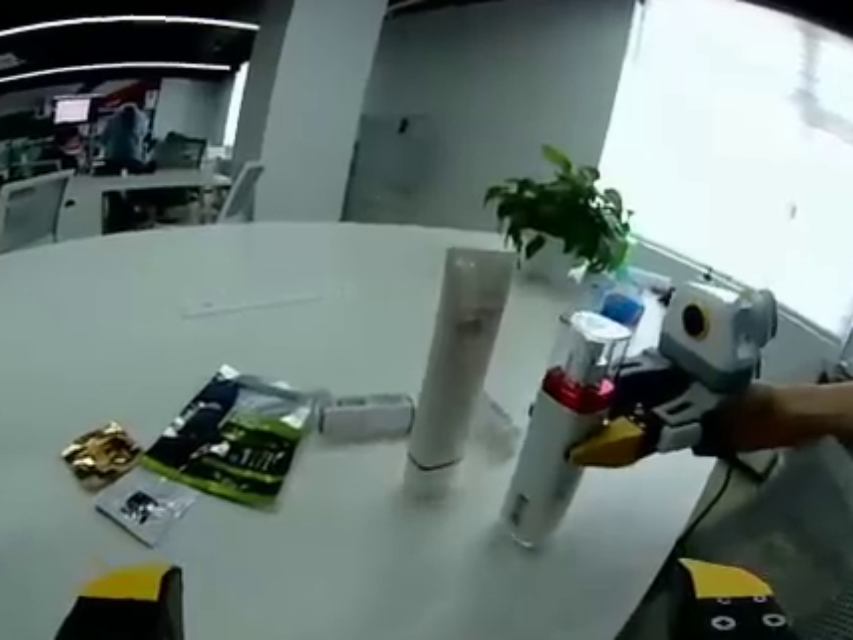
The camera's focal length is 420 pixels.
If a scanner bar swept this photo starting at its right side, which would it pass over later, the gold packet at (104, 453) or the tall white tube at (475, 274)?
the gold packet
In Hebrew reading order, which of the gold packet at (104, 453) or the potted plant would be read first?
the potted plant
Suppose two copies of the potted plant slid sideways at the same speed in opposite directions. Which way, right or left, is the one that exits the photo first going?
right
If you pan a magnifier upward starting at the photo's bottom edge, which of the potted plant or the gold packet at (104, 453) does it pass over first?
the gold packet
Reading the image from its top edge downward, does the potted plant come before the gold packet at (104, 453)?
yes
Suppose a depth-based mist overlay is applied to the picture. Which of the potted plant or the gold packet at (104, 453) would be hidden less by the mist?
the gold packet
